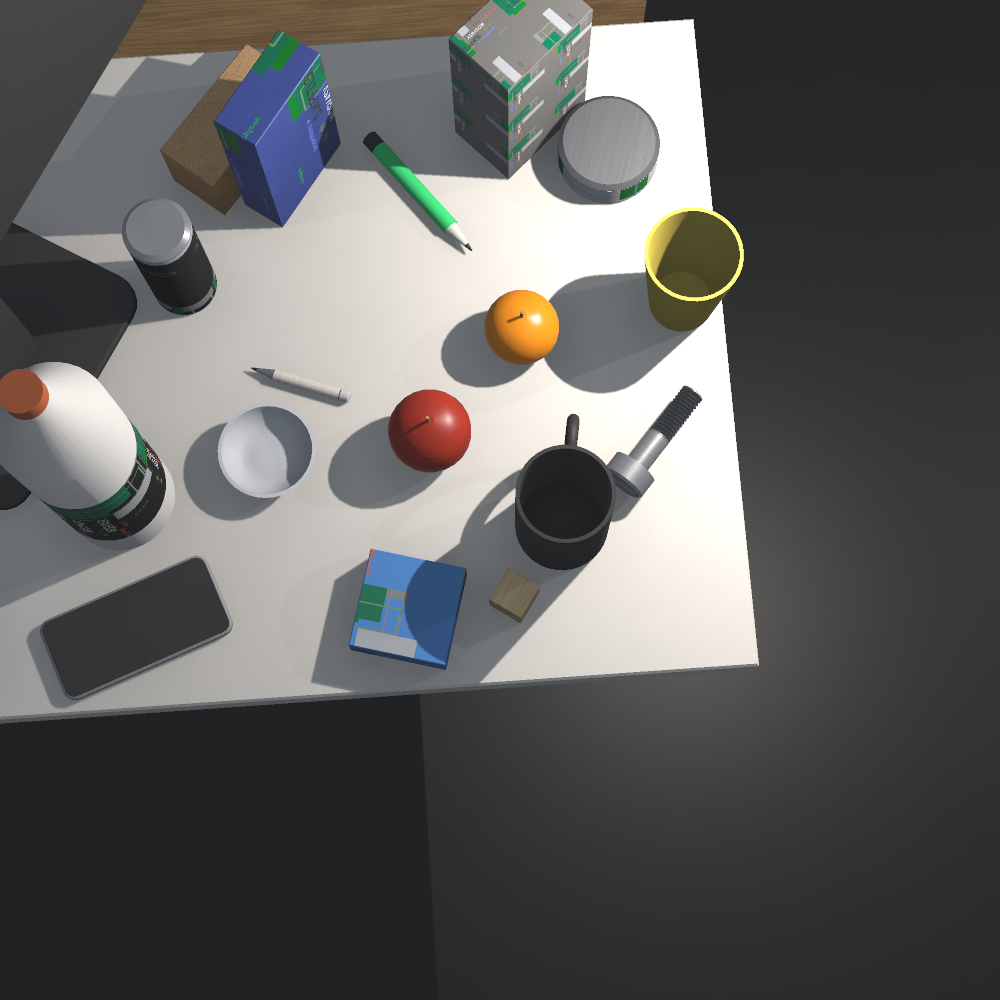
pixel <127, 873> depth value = 7.4 feet
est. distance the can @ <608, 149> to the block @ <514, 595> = 1.3 feet
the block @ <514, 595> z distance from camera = 4.7 feet
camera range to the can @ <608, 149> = 4.9 feet
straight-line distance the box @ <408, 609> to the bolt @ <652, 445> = 0.8 feet
